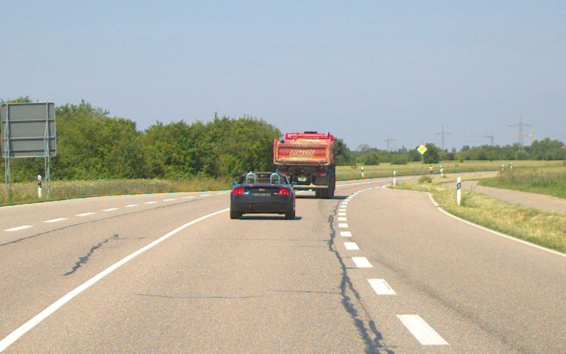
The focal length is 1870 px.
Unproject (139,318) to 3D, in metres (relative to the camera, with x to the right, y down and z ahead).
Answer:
(-1.41, 1.37, 18.30)

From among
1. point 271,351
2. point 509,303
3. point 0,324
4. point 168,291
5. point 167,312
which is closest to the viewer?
point 271,351

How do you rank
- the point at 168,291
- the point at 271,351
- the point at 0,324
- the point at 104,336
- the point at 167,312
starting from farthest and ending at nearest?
the point at 168,291, the point at 167,312, the point at 0,324, the point at 104,336, the point at 271,351

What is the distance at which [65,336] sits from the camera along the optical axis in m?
16.3

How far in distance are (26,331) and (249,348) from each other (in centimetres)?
242

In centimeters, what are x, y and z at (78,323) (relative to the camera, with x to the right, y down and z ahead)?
(-192, 137, 1756)

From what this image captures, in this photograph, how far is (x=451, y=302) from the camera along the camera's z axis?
20.6 metres

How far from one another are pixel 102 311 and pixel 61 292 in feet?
9.12

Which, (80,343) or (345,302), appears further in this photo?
(345,302)

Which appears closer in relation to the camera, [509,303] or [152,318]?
[152,318]

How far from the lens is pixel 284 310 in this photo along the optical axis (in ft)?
63.6

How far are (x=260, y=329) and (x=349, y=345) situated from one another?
5.49 ft

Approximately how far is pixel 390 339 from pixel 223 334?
1481 mm

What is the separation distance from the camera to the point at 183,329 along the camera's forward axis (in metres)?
17.1

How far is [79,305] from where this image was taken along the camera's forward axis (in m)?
19.8

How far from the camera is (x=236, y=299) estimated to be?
20.8 m

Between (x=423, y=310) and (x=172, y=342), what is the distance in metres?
4.42

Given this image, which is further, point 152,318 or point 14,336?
point 152,318

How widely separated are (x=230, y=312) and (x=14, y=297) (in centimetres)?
291

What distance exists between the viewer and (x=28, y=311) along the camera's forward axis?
18.9 metres

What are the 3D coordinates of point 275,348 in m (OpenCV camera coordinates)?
(-0.06, 1.41, 15.54)

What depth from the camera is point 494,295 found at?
21.5m

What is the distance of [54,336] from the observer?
639 inches
